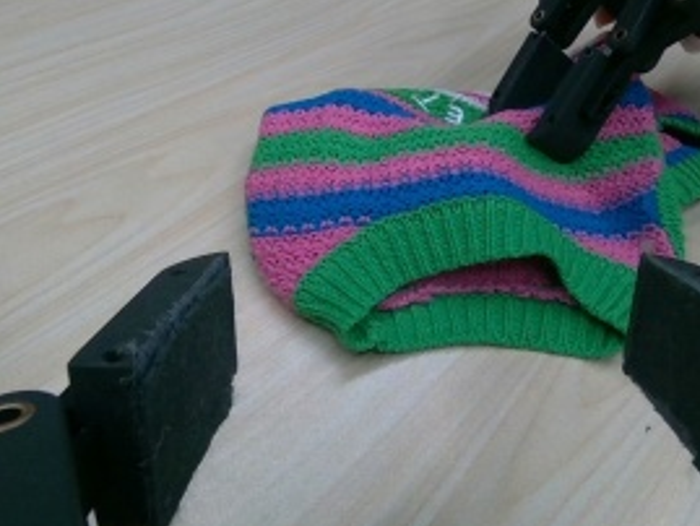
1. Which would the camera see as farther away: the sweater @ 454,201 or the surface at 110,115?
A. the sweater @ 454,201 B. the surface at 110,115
B.
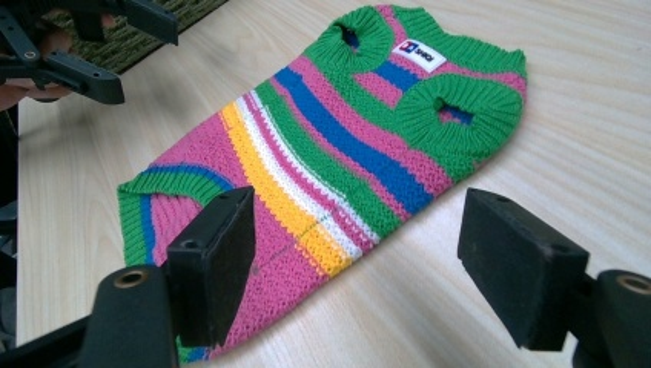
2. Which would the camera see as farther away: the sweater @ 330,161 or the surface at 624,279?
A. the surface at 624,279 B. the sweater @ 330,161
B.
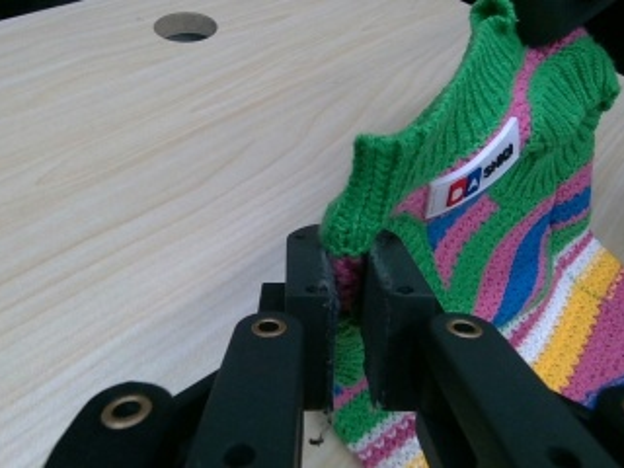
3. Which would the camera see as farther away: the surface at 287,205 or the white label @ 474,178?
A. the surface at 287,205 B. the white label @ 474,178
A.
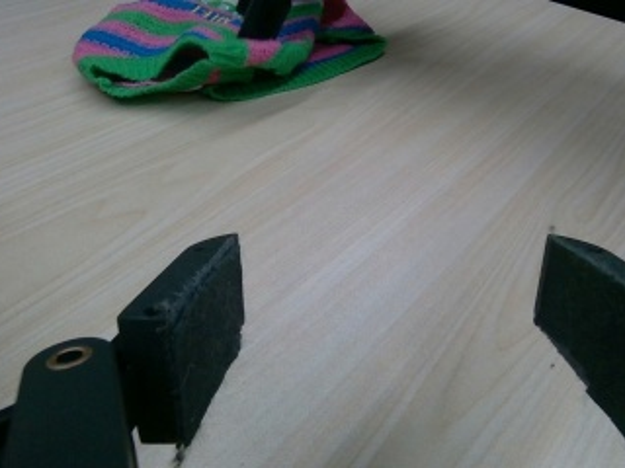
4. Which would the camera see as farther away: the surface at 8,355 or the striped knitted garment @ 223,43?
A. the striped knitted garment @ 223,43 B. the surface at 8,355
A.
